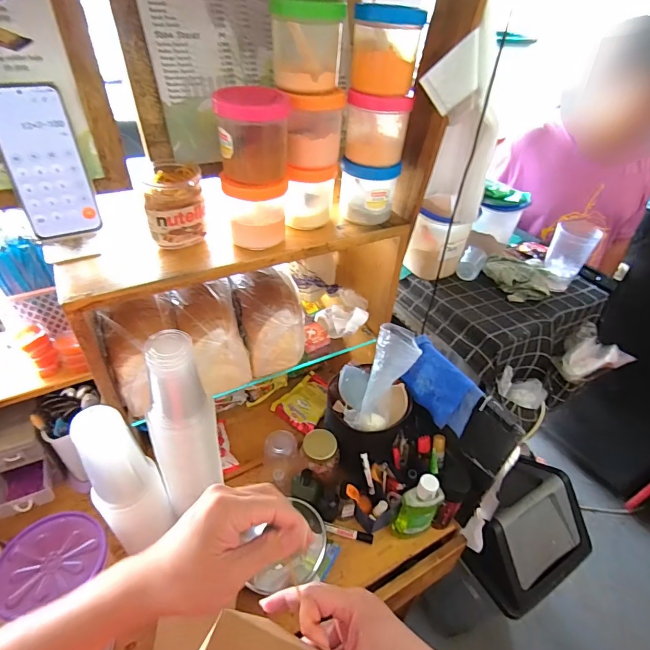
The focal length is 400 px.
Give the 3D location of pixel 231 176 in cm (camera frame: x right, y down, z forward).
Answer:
(-11.8, -18.8, 51.0)

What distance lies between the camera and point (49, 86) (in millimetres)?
458

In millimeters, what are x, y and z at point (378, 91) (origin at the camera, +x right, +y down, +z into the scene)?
(70, -305, 526)

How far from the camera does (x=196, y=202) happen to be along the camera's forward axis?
52.0 cm

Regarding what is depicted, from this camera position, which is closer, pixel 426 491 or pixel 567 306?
pixel 426 491

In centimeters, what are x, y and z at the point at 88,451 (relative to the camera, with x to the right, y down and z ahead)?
(-31.3, 16.7, 53.5)

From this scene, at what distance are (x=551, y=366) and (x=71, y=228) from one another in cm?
92.1

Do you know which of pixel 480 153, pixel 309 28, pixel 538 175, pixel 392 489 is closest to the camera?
pixel 309 28

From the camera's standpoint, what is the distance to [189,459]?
0.610 metres

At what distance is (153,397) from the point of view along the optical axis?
1.726 ft

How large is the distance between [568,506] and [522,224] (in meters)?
0.803

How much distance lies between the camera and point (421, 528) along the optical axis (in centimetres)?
74.3

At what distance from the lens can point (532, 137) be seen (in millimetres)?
1155

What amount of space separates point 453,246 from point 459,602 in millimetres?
1150

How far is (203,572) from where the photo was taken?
11.61 inches

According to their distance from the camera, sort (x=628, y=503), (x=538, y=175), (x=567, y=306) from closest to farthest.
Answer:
1. (x=567, y=306)
2. (x=538, y=175)
3. (x=628, y=503)

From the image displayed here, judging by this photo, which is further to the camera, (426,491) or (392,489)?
(392,489)

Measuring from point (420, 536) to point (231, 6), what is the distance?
0.913 metres

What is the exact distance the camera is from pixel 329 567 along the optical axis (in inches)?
27.43

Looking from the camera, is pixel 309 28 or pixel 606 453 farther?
pixel 606 453

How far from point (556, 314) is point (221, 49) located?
795 mm

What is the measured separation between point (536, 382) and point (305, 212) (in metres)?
0.608

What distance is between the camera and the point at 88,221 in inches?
19.97
